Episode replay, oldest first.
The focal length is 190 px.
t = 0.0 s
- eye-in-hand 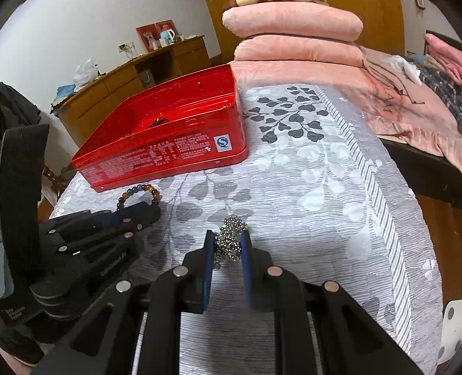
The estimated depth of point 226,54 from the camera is 3.200 meters.
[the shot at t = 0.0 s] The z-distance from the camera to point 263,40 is 0.646 meters.
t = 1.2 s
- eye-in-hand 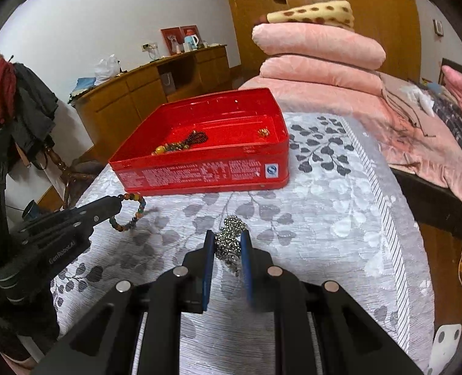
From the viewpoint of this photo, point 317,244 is 0.168 meters away.
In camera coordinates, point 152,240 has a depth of 0.202 meters.
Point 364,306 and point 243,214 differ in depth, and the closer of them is point 364,306.
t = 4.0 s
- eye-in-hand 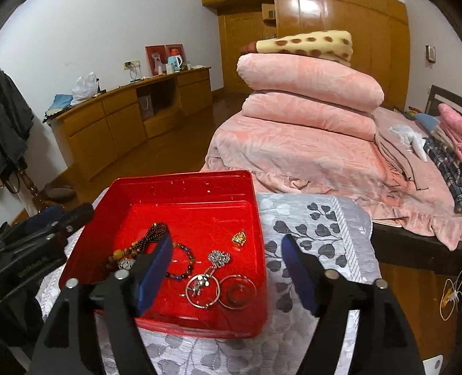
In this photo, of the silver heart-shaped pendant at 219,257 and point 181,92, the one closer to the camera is the silver heart-shaped pendant at 219,257.
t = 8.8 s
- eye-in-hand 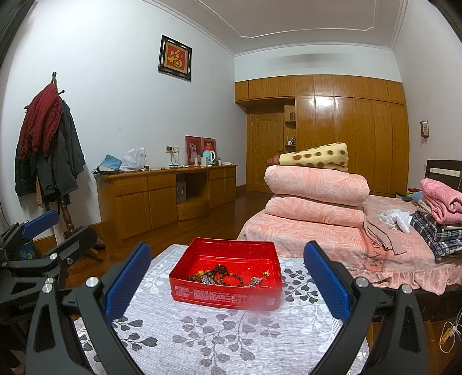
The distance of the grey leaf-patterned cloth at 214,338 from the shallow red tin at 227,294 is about 0.099 meters.
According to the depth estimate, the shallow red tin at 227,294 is 0.339 meters from the camera.
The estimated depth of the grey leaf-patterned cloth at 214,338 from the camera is 0.261 meters.
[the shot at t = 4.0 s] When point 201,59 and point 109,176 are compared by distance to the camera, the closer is point 109,176.
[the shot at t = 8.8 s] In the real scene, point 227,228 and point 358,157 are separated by 2.556 meters, point to point.
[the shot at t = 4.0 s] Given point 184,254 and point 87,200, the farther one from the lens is point 87,200.
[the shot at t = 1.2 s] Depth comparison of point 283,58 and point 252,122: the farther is point 283,58.
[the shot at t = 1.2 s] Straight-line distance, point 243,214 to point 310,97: 0.640 meters.
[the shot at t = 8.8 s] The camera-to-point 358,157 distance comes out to 2.704 meters.
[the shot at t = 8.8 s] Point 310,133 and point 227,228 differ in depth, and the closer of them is point 227,228.
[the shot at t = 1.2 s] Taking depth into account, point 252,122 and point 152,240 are 0.301 meters apart.
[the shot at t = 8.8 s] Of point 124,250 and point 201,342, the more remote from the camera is point 124,250.
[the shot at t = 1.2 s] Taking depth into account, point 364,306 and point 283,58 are 0.949 meters apart.
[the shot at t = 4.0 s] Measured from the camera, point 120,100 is 1.286 meters away.
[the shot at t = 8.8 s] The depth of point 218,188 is 2.767 meters.
